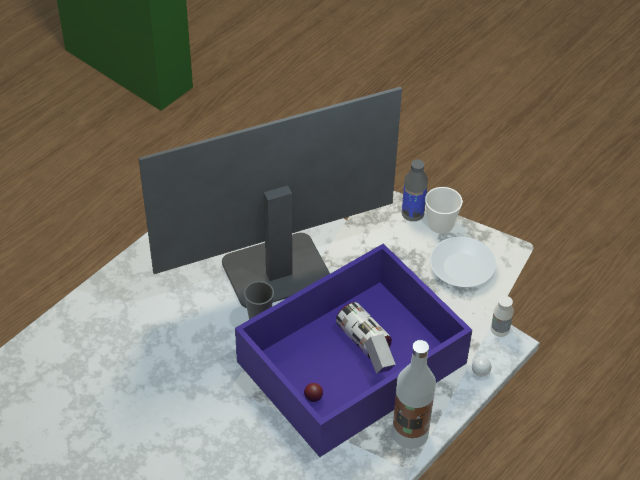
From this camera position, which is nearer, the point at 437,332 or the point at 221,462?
the point at 221,462

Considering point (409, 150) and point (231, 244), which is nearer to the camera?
point (231, 244)

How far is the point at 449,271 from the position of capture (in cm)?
298.7

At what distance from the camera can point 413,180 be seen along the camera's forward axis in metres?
2.999

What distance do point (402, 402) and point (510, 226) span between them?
1.884m

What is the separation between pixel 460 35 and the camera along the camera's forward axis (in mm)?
5005

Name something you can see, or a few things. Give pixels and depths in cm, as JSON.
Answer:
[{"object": "bottle", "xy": [414, 192], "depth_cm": 301.7}, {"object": "cup", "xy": [442, 209], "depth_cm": 309.3}]

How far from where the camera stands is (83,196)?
441.7 centimetres

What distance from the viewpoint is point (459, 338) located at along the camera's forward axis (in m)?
2.717

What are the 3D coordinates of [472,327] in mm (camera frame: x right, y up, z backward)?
(339, -194, -2886)

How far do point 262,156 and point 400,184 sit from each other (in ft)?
6.016

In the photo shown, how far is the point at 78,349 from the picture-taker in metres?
2.831

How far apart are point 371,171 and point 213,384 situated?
22.75 inches

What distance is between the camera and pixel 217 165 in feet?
8.701

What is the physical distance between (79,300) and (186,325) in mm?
254

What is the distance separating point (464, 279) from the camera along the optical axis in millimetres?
2972

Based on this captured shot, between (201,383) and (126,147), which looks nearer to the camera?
(201,383)

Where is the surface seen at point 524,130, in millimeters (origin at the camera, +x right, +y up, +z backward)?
(734, 393, -4661)
